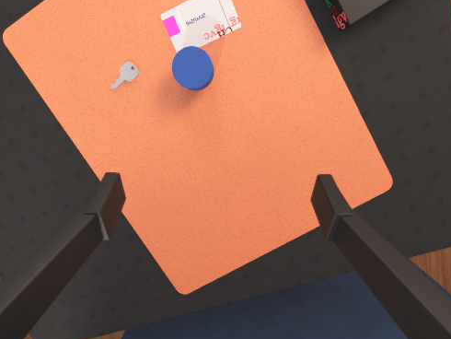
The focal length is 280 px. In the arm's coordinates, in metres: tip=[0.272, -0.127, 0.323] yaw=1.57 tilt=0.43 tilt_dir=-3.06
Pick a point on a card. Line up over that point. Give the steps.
Card: pixel (202, 18)
Where the gripper would land: (225, 137)
Offset right in the picture: about -0.031 m
Offset up in the picture: about 0.144 m
Picture right, in the arm's axes = (cos(yaw), sin(yaw)) = (cos(1.57), sin(1.57)) = (0.001, 1.000)
Picture up, in the arm's axes = (-sin(yaw), cos(yaw)) = (-1.000, 0.001)
Move = offset right * picture right + offset up * picture up = -0.031 * (0.001, 1.000) + 0.144 * (-1.000, 0.001) = (-0.144, -0.031) m
New position = tip + move = (0.272, -0.127) + (-0.144, -0.031) = (0.128, -0.158) m
Distance to move = sqrt((-0.144)^2 + (-0.031)^2) = 0.147 m
Lined up to begin with (within 0.02 m)? 0.147 >= 0.02, so no
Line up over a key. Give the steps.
Key: pixel (126, 74)
Where the gripper would land: (225, 137)
Offset right in the picture: about -0.127 m
Offset up in the picture: about 0.079 m
Picture right, in the arm's axes = (cos(yaw), sin(yaw)) = (cos(1.57), sin(1.57)) = (0.001, 1.000)
Picture up, in the arm's axes = (-sin(yaw), cos(yaw)) = (-1.000, 0.001)
Move = offset right * picture right + offset up * picture up = -0.127 * (0.001, 1.000) + 0.079 * (-1.000, 0.001) = (-0.079, -0.127) m
New position = tip + move = (0.272, -0.127) + (-0.079, -0.127) = (0.193, -0.254) m
Distance to move = sqrt((-0.079)^2 + (-0.127)^2) = 0.150 m
Lined up to begin with (within 0.02 m)? 0.150 >= 0.02, so no
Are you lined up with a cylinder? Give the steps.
Cylinder: pixel (192, 68)
Where the gripper would land: (225, 137)
Offset right in the picture: about -0.039 m
Offset up in the picture: about 0.082 m
Picture right, in the arm's axes = (cos(yaw), sin(yaw)) = (cos(1.57), sin(1.57)) = (0.001, 1.000)
Picture up, in the arm's axes = (-sin(yaw), cos(yaw)) = (-1.000, 0.001)
Move = offset right * picture right + offset up * picture up = -0.039 * (0.001, 1.000) + 0.082 * (-1.000, 0.001) = (-0.082, -0.039) m
New position = tip + move = (0.272, -0.127) + (-0.082, -0.039) = (0.190, -0.166) m
Distance to move = sqrt((-0.082)^2 + (-0.039)^2) = 0.091 m
Lined up (within 0.02 m)? 0.091 >= 0.02, so no
